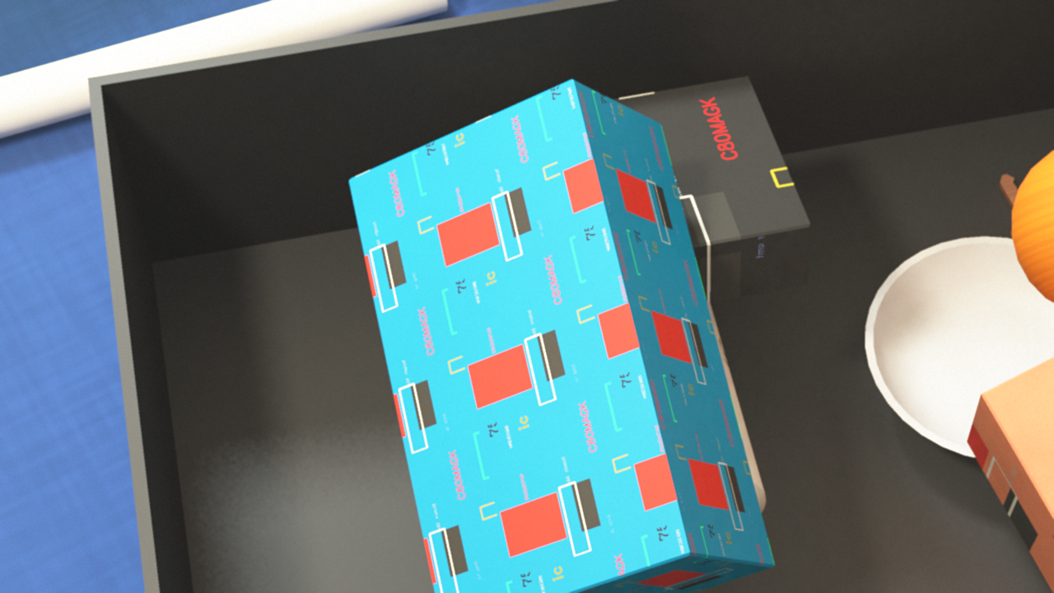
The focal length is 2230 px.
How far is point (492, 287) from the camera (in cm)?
74.0
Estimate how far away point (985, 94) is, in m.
0.93
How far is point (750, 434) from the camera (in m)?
0.87
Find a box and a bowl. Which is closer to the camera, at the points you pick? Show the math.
Box: pixel (557, 357), depth ≈ 72.3 cm
Bowl: pixel (955, 333), depth ≈ 88.5 cm
Compare the depths: 72.3 < 88.5
Answer: box
